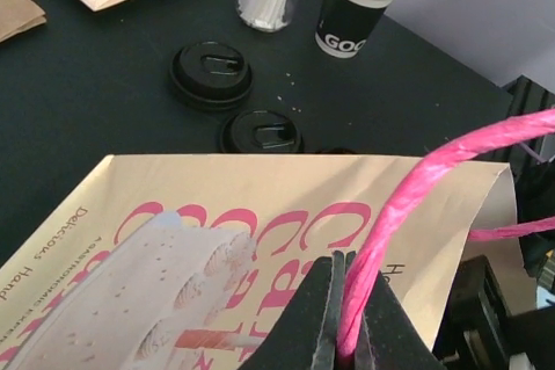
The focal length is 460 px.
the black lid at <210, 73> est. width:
0.082 m
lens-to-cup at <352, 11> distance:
0.530 m
